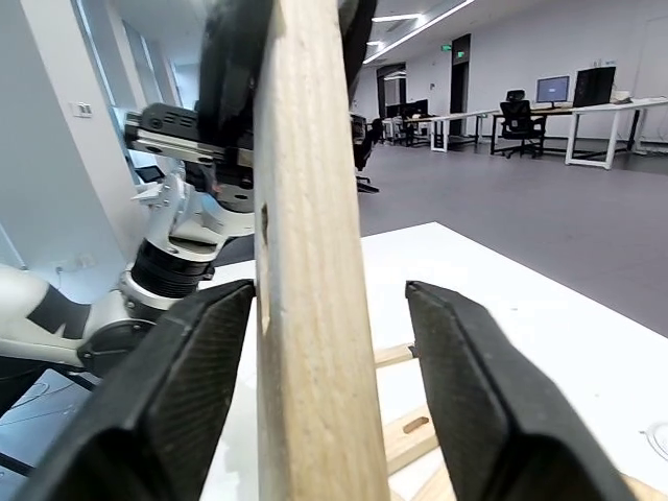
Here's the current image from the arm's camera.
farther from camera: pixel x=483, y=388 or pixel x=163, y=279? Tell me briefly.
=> For pixel x=483, y=388 versus pixel x=163, y=279, the deeper object is pixel x=163, y=279.
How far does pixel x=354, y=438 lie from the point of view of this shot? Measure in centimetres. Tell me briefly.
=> The camera is separated from pixel x=354, y=438 by 6.8 cm.
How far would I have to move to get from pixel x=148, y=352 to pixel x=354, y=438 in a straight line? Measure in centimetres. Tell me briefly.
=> The segment joining pixel x=148, y=352 and pixel x=354, y=438 has a length of 4.6 cm.
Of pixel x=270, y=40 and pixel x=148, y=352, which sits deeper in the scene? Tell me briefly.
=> As for pixel x=270, y=40 and pixel x=148, y=352, the farther away is pixel x=270, y=40.
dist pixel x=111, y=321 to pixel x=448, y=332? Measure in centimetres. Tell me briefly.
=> The distance of pixel x=111, y=321 from pixel x=448, y=332 is about 30.1 cm.
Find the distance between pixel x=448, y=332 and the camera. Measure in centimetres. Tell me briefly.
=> In camera coordinates, pixel x=448, y=332 has a depth of 7.4 cm.
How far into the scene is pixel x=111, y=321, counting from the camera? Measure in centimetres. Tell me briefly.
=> Pixel x=111, y=321 lies at roughly 27.7 cm from the camera.
